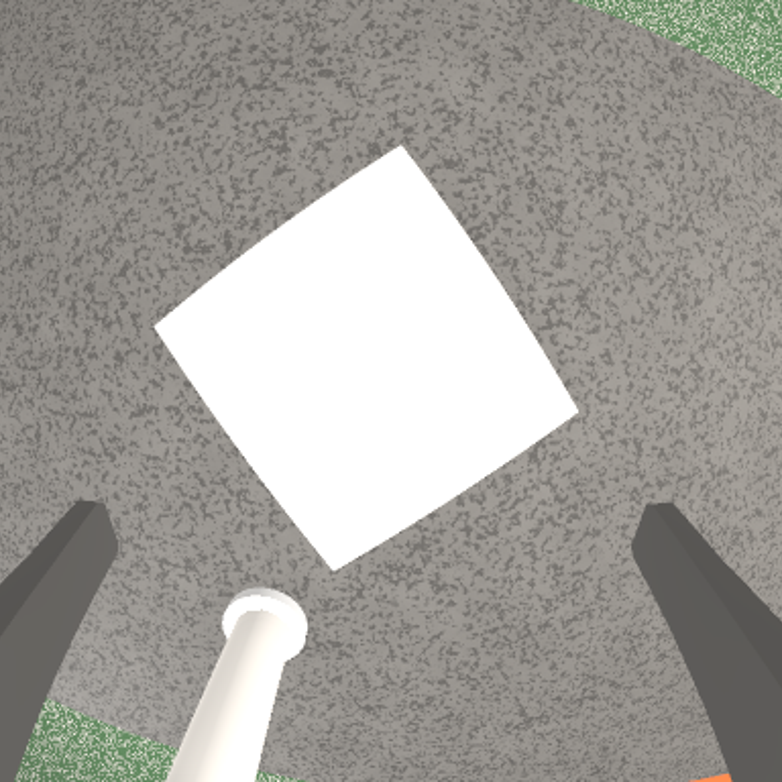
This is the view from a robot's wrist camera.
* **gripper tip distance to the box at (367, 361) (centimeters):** 29.7
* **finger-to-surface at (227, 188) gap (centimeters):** 42.4
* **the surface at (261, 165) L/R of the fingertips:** left
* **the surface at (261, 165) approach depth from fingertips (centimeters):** 40.1
